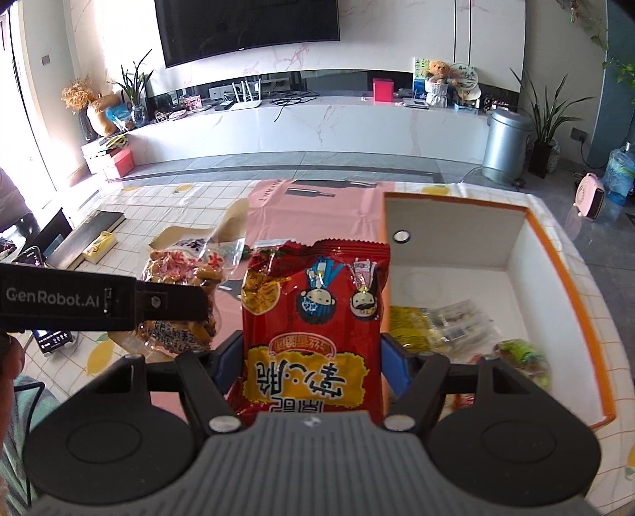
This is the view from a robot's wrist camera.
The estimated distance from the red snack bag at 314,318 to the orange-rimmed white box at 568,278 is 29.2 cm.
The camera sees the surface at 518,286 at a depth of 34.8 cm.
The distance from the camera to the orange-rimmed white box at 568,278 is 23.3 cm.
